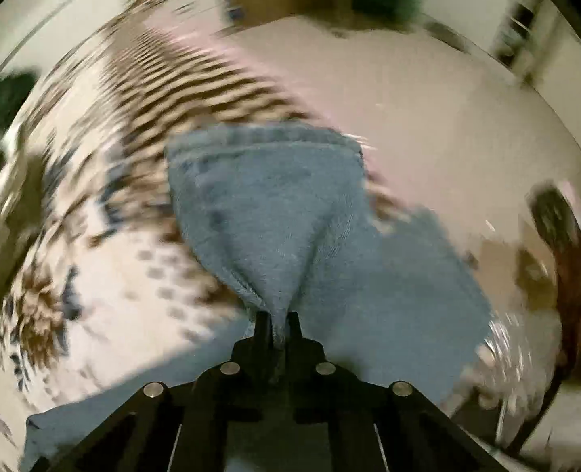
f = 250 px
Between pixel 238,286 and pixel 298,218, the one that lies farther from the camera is pixel 298,218.
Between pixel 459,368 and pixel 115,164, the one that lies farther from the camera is pixel 115,164.
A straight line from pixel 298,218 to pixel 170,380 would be 16.1 centimeters long.
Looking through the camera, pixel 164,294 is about 17.7 centimeters away.
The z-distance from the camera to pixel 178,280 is 18.0 centimeters.
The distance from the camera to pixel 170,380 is 15.3 centimeters.
